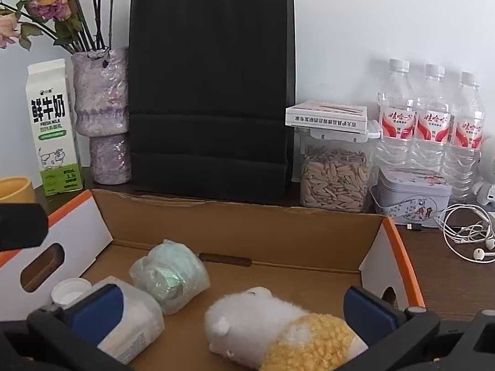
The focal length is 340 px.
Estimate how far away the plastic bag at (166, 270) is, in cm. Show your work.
Physical size ≈ 5.3 cm
Endpoints: (151, 251), (189, 301)
Size in pixels = sqrt((189 - 151)^2 + (301 - 251)^2) = 63 px
Distance from the camera = focal length * physical size / size in pixels = 340 * 5.3 / 63 = 28.6 cm
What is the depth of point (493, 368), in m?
0.05
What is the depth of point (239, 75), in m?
0.44
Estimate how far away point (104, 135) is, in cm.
52.3
